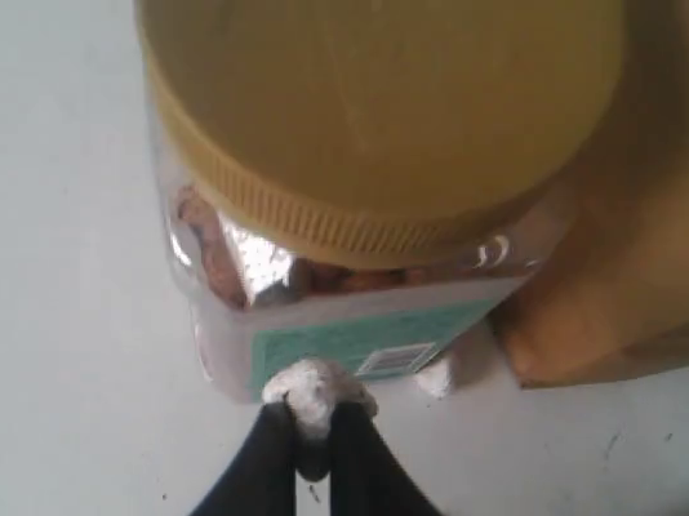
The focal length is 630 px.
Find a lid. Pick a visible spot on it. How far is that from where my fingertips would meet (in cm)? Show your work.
Where the fingertips would meet: pixel (314, 450), depth: about 12.0 cm
Lid: pixel (365, 132), depth: about 11.2 cm
Ahead = object depth - fingertip depth = 11.2 - 12.0 = -0.8 cm
Right of the fingertips: about 0.9 cm
Down from the fingertips: about -5.8 cm
Distance = sqrt(ahead^2 + right^2 + down^2) = sqrt((-0.8)^2 + 0.9^2 + (-5.8)^2) = 5.9 cm
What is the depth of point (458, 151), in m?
0.113
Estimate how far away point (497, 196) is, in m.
0.114
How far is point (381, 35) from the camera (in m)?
0.121
